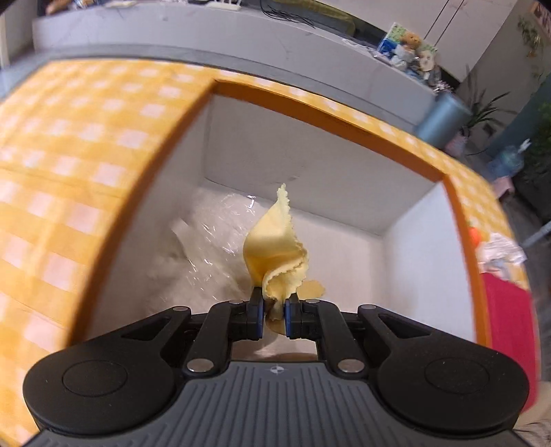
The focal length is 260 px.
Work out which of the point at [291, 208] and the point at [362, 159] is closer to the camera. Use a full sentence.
The point at [291, 208] and the point at [362, 159] differ in depth, and the closer of them is the point at [362, 159].

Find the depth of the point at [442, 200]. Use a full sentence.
In camera coordinates, the point at [442, 200] has a depth of 196 millimetres.

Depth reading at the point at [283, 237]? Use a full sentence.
By my estimate, the point at [283, 237] is 116 millimetres from the camera.

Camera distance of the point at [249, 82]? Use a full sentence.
The point at [249, 82] lies at roughly 390 millimetres from the camera.

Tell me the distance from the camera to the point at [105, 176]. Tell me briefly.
The point at [105, 176] is at a depth of 222 millimetres.

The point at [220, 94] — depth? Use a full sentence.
In this image, the depth of the point at [220, 94] is roughly 177 millimetres.

